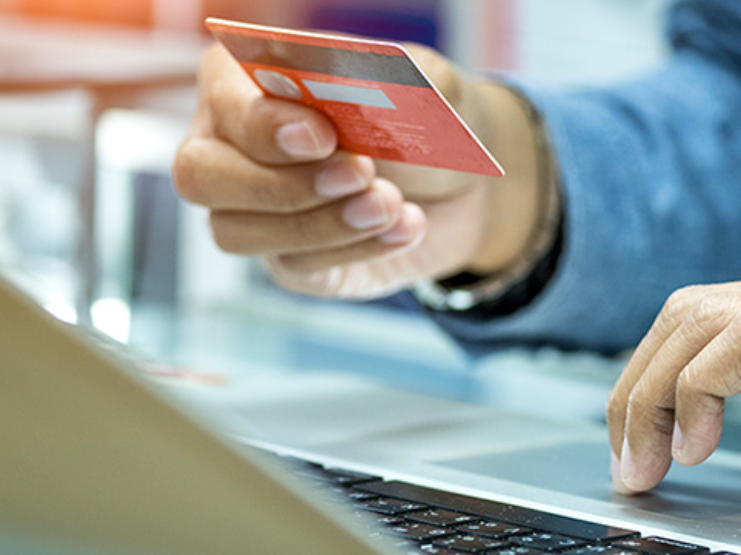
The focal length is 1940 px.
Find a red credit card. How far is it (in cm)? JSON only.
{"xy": [358, 93], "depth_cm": 54.5}
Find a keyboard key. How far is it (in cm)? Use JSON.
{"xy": [498, 512], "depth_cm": 48.0}
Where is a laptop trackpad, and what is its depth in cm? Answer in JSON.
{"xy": [667, 495], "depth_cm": 52.1}
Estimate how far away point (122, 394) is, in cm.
33.8
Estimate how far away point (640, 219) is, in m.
0.774
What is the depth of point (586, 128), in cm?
75.9
